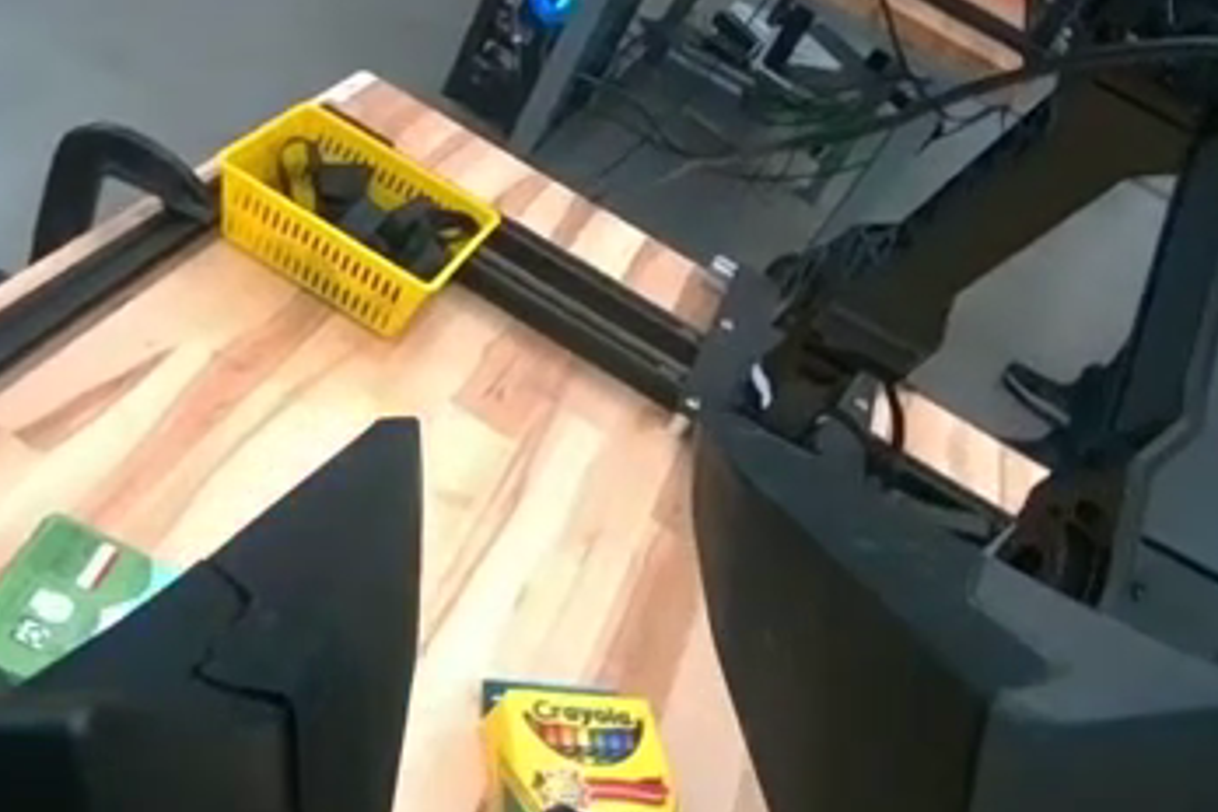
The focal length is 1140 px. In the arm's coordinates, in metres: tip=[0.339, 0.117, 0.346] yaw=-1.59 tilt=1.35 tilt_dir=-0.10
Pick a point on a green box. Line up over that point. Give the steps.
Green box: at (75, 582)
Going straight down, the gripper lands: below the image
Gap right in the image ≈ -0.059 m
Gap up in the image ≈ 0.226 m
Image right, in the arm's axes = (cos(yaw), sin(yaw)) = (cos(-1.59), sin(-1.59)) = (-0.019, -1.000)
Image up, in the arm's axes = (-sin(yaw), cos(yaw)) = (1.000, -0.019)
Move = gap right × image right + gap up × image up = -0.059 × (-0.019, -1.000) + 0.226 × (1.000, -0.019) = (0.227, 0.055) m
Goal = tip + move = (0.339, 0.117) + (0.227, 0.055) = (0.566, 0.172) m
Length of the move = √(0.227² + 0.055²) = 0.234 m
Lined up to begin with (within 0.02 m)? 0.234 ≥ 0.02, so no
